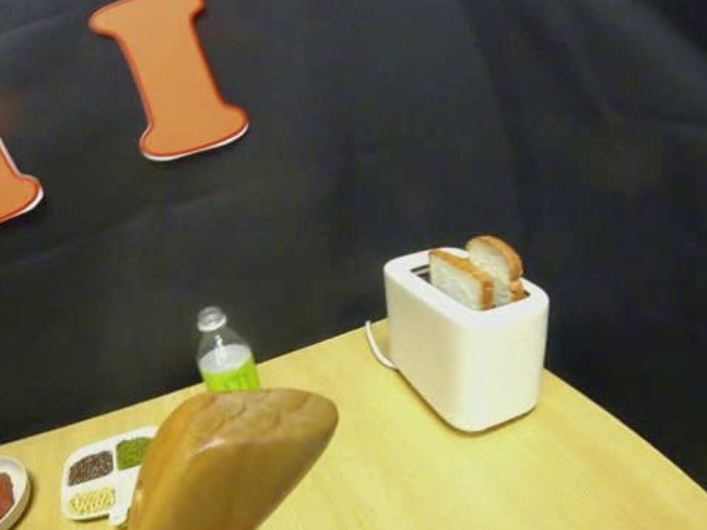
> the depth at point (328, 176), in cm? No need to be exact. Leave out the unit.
75
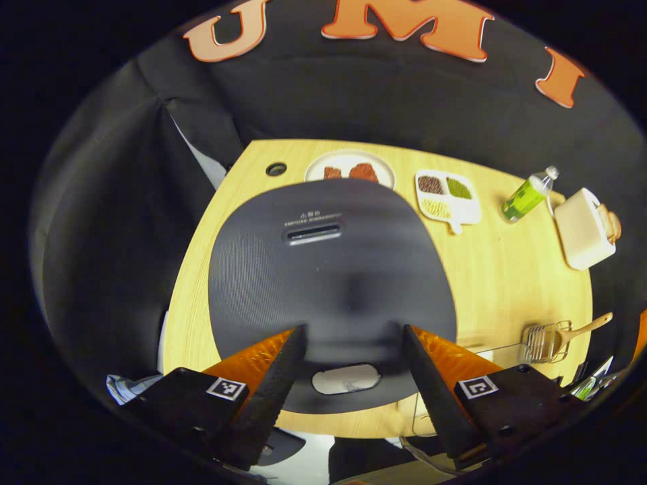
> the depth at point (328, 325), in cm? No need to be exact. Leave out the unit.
15
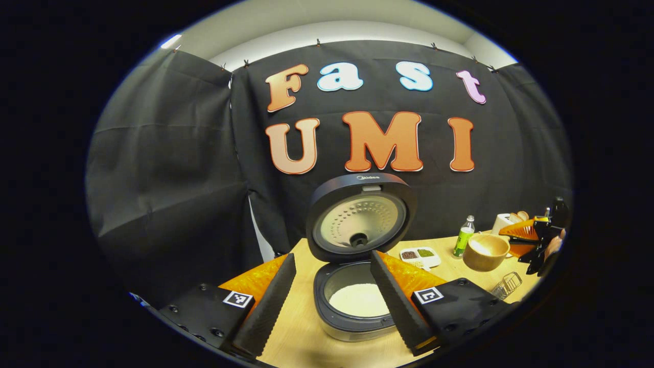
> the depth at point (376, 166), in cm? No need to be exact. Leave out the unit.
72
